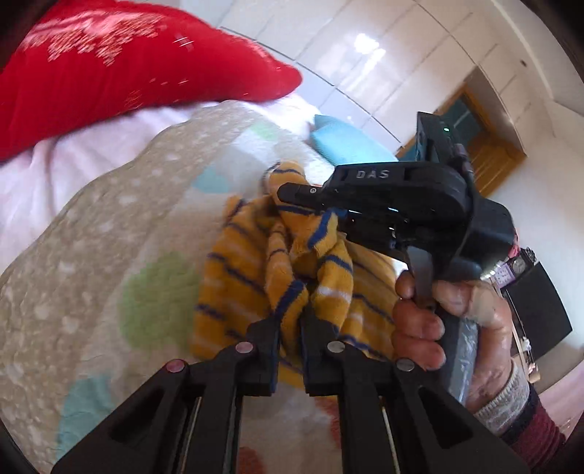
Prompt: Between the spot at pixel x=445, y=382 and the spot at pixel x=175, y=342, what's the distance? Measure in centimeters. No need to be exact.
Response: 17 cm

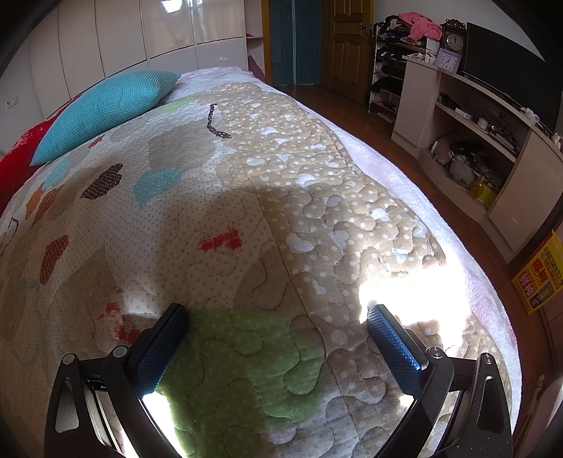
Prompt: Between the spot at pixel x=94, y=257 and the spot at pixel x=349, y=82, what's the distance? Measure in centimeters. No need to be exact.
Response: 266 cm

